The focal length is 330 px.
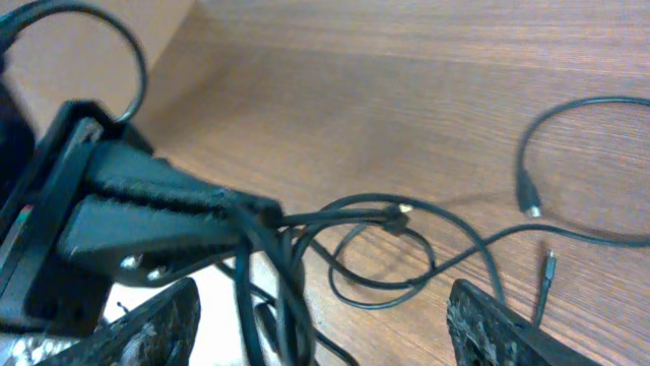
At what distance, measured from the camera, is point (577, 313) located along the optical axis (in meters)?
0.285

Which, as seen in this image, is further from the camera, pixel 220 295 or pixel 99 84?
pixel 99 84

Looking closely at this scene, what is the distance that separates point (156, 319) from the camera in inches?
2.86

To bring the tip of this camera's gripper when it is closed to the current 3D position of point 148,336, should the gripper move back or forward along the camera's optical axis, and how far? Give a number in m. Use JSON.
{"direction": "back", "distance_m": 0.025}

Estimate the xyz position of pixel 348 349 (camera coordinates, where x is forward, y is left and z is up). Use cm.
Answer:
(36.5, -2.9, -18.6)

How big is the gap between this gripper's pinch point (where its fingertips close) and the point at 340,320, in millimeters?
314

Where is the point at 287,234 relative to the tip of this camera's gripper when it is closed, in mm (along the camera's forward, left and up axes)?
(55, 15, 11)

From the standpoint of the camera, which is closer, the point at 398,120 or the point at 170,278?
the point at 170,278

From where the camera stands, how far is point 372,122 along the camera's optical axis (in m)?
0.467

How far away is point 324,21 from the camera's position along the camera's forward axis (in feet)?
1.989

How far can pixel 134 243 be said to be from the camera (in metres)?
0.123

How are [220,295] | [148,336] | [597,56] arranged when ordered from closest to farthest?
1. [148,336]
2. [597,56]
3. [220,295]

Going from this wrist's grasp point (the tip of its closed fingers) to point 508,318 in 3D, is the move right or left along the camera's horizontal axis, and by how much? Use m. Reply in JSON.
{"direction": "right", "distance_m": 0.039}

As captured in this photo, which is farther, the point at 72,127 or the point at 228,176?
the point at 228,176

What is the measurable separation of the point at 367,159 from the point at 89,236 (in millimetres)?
361

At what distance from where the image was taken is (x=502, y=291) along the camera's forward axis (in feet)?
1.040

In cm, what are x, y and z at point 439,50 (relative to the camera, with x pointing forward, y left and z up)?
(46.0, -16.4, 18.4)

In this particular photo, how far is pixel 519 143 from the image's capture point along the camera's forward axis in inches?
14.21

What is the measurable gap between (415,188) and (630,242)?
198mm

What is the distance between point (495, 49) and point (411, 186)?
0.209 metres

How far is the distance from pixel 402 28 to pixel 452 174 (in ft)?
0.852

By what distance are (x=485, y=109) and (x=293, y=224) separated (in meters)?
0.336

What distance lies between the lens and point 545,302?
0.977ft

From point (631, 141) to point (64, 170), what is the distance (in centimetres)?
44.1

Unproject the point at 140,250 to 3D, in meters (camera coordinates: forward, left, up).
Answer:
(0.126, 0.070, -0.027)

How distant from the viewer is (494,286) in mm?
322

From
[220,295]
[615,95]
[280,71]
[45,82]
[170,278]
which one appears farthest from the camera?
[45,82]
